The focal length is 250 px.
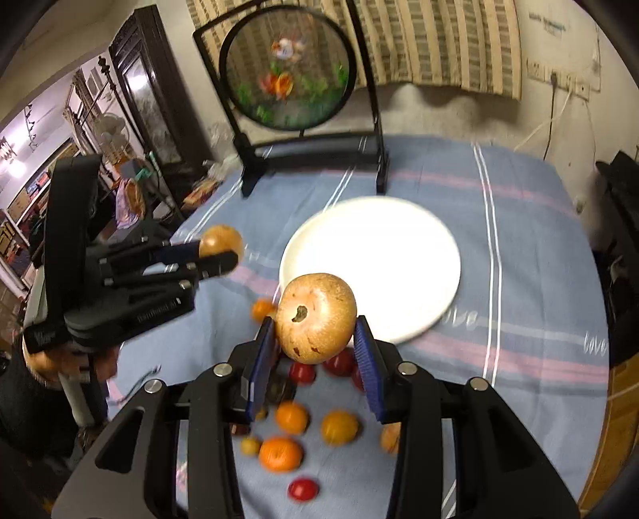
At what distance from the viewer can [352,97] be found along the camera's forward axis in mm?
932

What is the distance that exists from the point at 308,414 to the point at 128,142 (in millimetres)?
2389

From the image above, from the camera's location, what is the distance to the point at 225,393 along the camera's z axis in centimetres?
6.8

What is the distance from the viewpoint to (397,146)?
559mm

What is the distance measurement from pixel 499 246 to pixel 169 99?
5.663 ft

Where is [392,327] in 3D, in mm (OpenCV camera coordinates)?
(91, 81, 279)

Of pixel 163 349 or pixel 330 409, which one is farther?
pixel 163 349

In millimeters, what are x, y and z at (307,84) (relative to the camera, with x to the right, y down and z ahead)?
(-17, -347, 392)

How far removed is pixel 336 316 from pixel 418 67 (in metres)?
0.99

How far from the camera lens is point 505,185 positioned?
364 millimetres

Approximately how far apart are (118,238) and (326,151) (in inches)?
77.85

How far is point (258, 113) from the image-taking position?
472 mm

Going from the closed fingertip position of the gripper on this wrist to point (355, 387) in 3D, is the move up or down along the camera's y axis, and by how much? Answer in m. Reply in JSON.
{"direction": "down", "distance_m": 0.109}

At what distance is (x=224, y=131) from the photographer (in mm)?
1317

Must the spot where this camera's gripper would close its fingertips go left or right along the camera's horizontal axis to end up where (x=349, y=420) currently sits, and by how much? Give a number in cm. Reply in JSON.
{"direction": "right", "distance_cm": 3.2}

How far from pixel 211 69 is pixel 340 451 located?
0.71 m

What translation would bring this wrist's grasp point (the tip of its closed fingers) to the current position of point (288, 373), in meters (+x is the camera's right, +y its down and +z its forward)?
(-0.034, 0.098, 0.141)

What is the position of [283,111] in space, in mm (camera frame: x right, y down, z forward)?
(-72, -322, 457)

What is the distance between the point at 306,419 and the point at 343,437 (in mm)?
50

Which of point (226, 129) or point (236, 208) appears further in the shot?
point (226, 129)

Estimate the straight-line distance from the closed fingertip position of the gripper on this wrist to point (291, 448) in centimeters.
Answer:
17.4

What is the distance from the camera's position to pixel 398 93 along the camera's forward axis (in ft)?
2.75

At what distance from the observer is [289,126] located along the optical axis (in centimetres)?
48.4

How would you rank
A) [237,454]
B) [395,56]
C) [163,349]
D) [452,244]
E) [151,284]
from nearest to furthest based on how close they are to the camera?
[151,284] < [237,454] < [452,244] < [163,349] < [395,56]

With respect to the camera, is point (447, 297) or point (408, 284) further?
point (408, 284)

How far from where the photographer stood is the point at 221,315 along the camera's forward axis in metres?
0.36

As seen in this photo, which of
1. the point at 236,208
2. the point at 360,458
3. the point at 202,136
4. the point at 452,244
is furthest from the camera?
the point at 202,136
